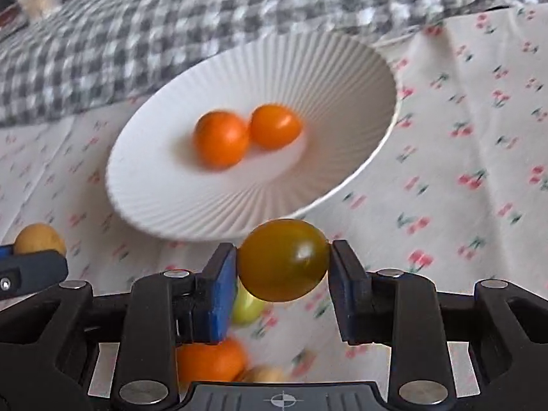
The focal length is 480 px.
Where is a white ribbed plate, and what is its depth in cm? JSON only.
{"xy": [332, 78], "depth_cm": 36.0}
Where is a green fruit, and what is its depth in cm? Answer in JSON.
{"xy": [250, 315], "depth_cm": 24.1}
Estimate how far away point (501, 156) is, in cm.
27.8
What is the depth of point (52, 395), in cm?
5.2
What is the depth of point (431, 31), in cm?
37.9
